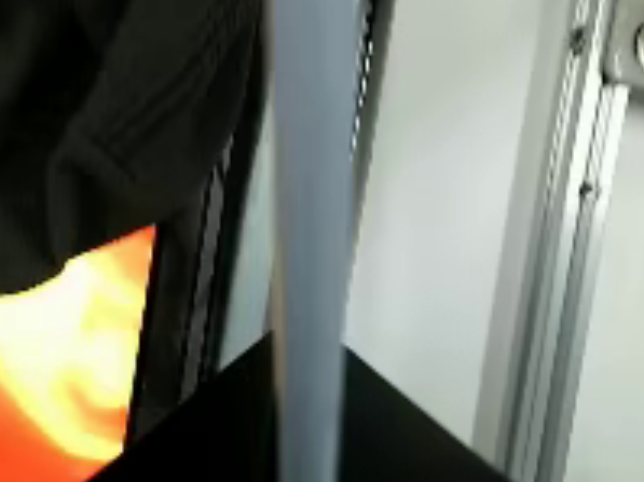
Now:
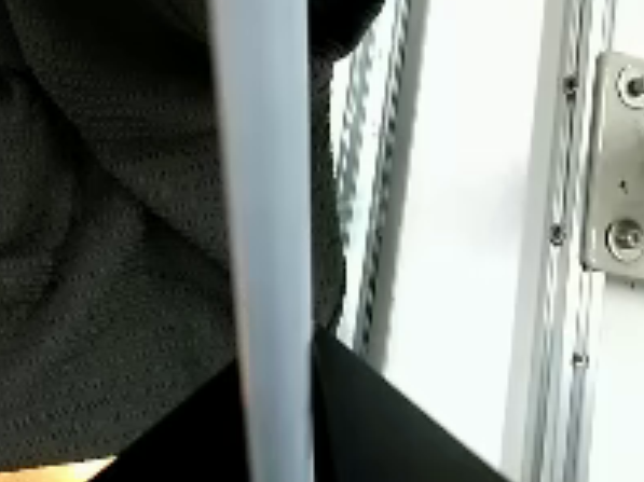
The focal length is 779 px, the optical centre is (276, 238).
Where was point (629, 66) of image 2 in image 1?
out of view
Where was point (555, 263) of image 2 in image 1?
[572, 73]
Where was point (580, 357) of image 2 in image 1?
[591, 187]
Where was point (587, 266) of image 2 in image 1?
[608, 80]
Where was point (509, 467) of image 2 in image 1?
[502, 303]
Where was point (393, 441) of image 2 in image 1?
on the gripper
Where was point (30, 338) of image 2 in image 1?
out of view
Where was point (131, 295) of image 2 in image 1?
[65, 92]
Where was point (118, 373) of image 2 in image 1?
[52, 177]
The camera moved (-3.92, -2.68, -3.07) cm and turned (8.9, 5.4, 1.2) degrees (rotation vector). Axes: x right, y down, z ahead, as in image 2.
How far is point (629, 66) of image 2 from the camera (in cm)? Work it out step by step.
In image 1: out of view, so can't triangulate
Depth ≈ 34.4 cm
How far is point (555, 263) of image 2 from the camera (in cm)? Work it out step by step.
In image 1: (572, 73)
Lens distortion: small
Without the rotation = (572, 73) rotated by (-8.9, -5.4, -1.2) degrees = (483, 194)
Parallax in x = 483 − 555 = -72 px
Pixels from centre = 483 − 276 = 207 px
Depth = (focal length × move right − pixels from centre × move ahead) ÷ parallax = (779 × (-3.92) − 207 × (-3.07)) ÷ (-72) = (-3053.68 − (-635.49)) ÷ (-72) = -2418.19 ÷ (-72) = 33.6 cm
